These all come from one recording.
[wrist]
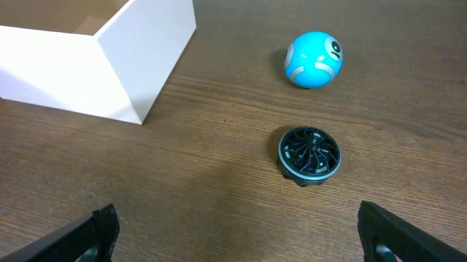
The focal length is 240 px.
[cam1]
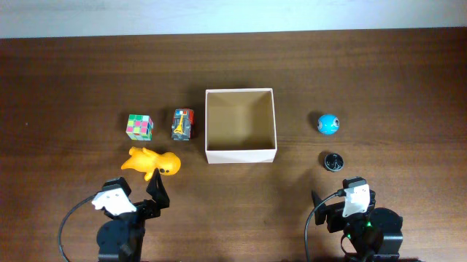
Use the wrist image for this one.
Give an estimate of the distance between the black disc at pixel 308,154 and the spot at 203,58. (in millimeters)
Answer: 191mm
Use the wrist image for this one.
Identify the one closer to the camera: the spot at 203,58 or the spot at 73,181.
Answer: the spot at 73,181
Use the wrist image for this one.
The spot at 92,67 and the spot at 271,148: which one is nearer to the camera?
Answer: the spot at 92,67
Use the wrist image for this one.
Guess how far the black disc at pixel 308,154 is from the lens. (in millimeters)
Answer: 201mm
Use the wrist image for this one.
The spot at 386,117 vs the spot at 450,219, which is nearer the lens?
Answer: the spot at 450,219
